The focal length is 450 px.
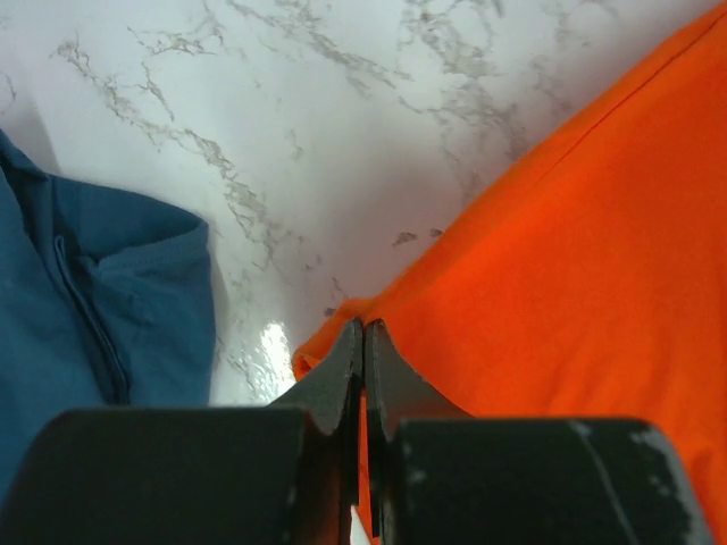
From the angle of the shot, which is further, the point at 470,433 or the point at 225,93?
the point at 225,93

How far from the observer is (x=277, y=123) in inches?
10.38

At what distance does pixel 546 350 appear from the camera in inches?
9.10

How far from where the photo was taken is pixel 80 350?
21.2 cm

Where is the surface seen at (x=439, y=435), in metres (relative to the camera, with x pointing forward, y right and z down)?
(0.033, 0.005, 0.012)

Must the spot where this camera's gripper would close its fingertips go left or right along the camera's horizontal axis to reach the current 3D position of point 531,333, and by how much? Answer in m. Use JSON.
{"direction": "right", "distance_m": 0.085}

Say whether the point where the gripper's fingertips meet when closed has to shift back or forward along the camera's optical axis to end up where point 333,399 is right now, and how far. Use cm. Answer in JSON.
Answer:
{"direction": "back", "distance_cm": 6.5}

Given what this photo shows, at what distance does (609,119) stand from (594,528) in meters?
0.250

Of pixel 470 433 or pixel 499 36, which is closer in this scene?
pixel 470 433

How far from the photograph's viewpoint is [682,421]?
0.230m

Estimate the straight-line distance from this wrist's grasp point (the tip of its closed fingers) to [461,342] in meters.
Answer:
0.096

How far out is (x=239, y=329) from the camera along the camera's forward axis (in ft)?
0.848

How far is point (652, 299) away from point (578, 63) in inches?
6.27

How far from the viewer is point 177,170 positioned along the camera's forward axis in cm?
25.7

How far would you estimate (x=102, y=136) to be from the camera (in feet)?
0.830

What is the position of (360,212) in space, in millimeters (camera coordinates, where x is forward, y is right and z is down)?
(268, -6, -37)

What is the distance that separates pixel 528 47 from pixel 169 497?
0.319 metres

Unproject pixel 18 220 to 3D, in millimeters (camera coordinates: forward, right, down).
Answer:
(209, -167, -26)

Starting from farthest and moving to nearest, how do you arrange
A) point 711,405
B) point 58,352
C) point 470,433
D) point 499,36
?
point 499,36
point 711,405
point 58,352
point 470,433

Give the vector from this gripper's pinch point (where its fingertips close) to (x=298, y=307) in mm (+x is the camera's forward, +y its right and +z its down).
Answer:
(113, -40, 1)

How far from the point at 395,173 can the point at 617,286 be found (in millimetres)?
138

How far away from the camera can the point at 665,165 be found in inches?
9.21

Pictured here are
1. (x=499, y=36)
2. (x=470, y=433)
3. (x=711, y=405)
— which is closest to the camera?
(x=470, y=433)

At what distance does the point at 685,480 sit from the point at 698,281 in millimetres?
247

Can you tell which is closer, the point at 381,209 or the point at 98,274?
the point at 98,274

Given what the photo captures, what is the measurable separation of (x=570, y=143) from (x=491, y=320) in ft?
0.325

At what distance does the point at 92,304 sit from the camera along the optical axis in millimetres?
233
